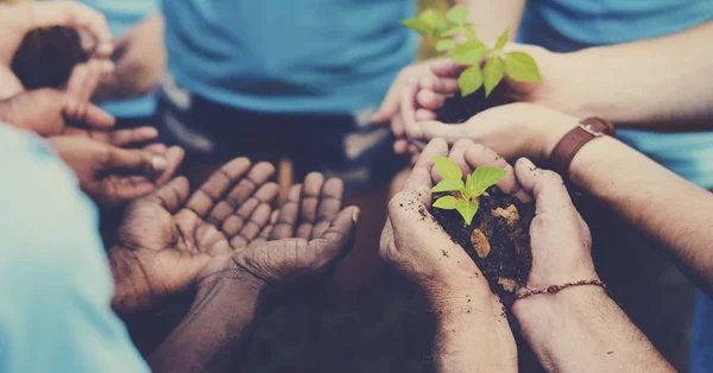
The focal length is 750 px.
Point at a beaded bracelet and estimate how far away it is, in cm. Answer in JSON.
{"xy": [556, 289], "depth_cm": 56.9}
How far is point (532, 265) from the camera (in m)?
0.578
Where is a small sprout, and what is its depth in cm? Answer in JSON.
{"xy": [473, 51], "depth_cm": 66.1}
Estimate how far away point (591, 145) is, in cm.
65.1
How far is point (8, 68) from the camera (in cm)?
69.6
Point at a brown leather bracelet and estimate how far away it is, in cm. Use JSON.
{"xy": [578, 141], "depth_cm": 65.4}
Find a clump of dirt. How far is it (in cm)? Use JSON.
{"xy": [494, 239], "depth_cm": 58.2}
